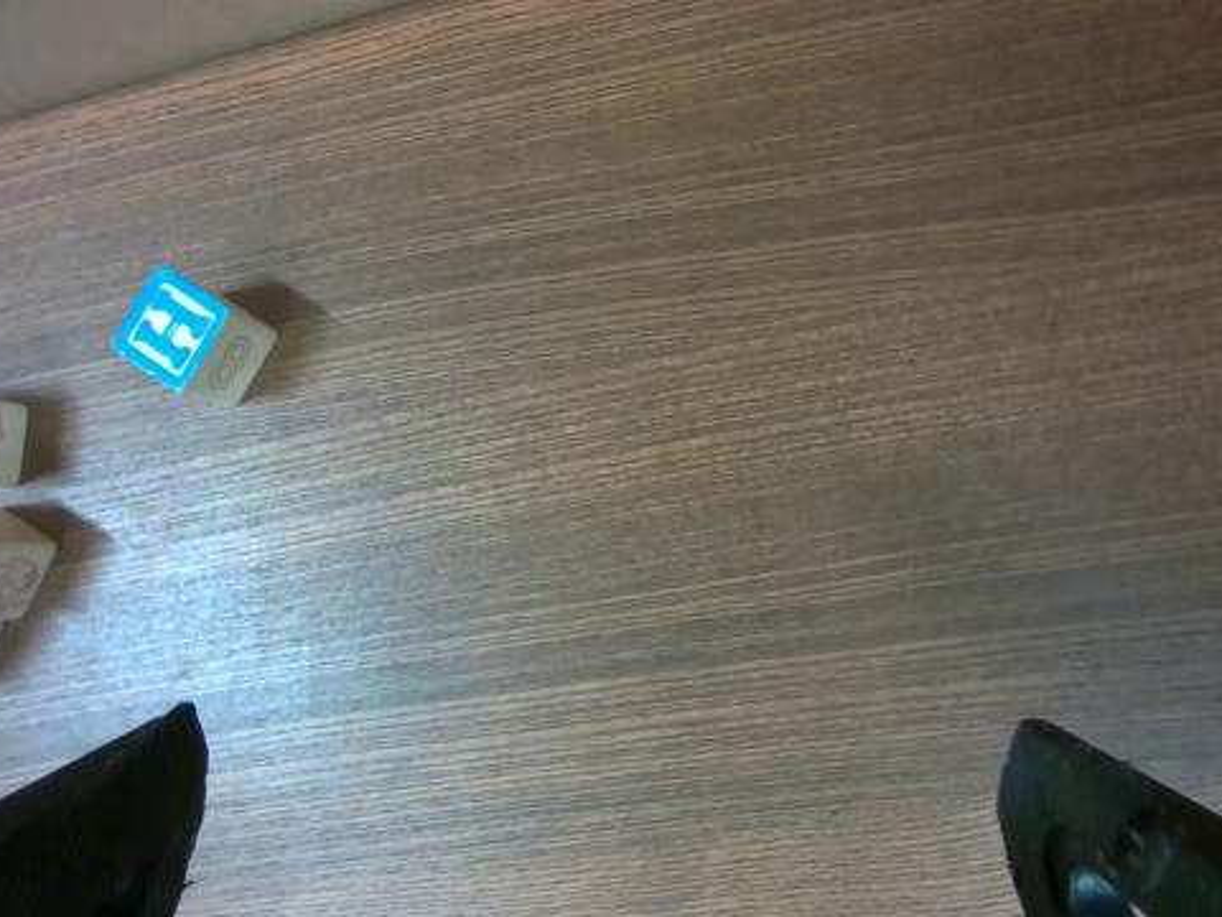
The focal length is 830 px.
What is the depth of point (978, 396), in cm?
24.7
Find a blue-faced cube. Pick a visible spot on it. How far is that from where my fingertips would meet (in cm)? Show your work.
Where the fingertips would meet: at (601, 759), depth: about 9.5 cm
Blue-faced cube: at (194, 342), depth: about 25.0 cm
Ahead = object depth - fingertip depth = 25.0 - 9.5 = 15.5 cm
Right of the fingertips: about -12.4 cm
Down from the fingertips: about -6.9 cm
Total distance = sqrt(ahead^2 + right^2 + down^2) = sqrt(15.5^2 + (-12.4)^2 + (-6.9)^2) = 21.0 cm
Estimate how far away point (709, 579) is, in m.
0.252
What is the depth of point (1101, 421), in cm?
24.1
